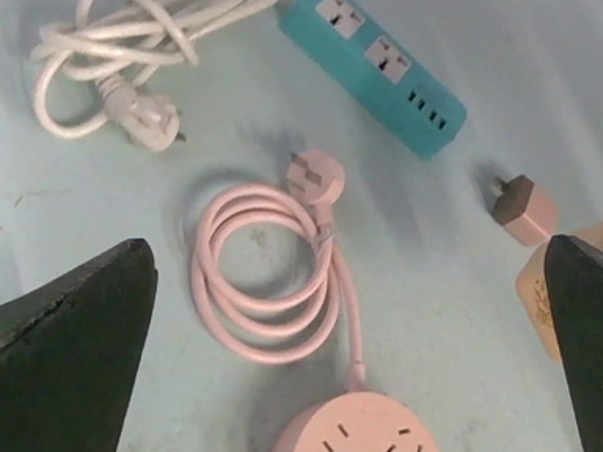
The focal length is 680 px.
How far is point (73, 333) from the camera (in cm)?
10.7
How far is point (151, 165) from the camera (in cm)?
40.2
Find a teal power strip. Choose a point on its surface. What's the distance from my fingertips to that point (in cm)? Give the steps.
Where the fingertips would meet: at (346, 249), depth ≈ 14.9 cm
Teal power strip: at (327, 22), depth ≈ 50.1 cm
Ahead = object depth - fingertip depth = 50.1 - 14.9 = 35.2 cm
Right of the fingertips ≈ -2.0 cm
Down from the fingertips ≈ -12.7 cm
Distance = √(ahead² + right² + down²) = √(35.2² + (-2.0)² + (-12.7)²) = 37.5 cm
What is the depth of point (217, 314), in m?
0.379
